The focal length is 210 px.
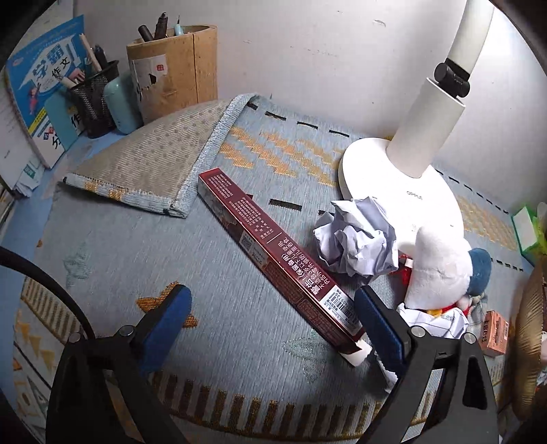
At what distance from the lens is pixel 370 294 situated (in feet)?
0.318

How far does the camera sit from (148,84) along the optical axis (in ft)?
0.438

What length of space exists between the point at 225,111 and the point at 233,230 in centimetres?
11.5

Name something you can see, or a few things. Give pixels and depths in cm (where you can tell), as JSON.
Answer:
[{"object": "patterned mat", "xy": [113, 246], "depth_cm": 13.4}, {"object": "crumpled paper ball", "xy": [356, 239], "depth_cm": 10.4}, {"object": "long dark-red box", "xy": [274, 256], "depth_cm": 12.4}, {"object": "blue cap", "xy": [481, 271]}]

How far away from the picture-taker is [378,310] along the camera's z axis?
8.3 centimetres

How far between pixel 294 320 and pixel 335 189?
118 mm

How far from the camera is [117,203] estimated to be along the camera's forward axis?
6.06 inches

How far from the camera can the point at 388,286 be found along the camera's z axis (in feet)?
0.452

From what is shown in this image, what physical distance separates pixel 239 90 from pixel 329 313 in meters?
0.256

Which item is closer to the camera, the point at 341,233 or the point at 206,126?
the point at 341,233

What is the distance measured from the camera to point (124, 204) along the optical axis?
154mm

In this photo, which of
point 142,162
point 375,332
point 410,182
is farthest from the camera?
point 410,182

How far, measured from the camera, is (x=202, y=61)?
5.43 inches

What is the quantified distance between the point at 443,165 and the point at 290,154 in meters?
0.244

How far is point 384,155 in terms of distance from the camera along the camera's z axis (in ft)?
0.628

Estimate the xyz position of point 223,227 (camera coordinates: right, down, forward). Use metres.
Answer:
(-0.035, -0.001, 0.152)

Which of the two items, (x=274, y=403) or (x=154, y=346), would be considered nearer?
(x=154, y=346)

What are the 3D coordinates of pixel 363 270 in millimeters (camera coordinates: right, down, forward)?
(51, 23, 106)
